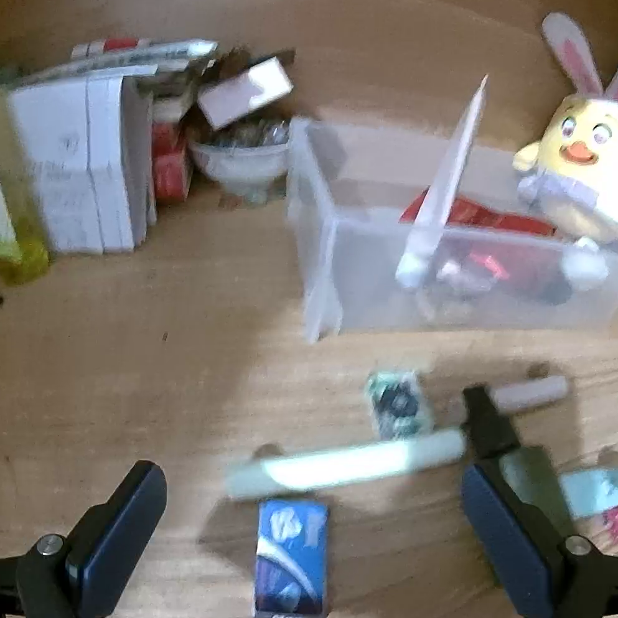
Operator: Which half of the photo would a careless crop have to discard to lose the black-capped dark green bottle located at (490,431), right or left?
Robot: right
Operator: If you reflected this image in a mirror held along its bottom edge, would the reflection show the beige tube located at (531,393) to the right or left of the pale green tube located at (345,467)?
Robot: right
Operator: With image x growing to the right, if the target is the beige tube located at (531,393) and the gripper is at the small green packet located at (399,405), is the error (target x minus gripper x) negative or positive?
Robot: positive
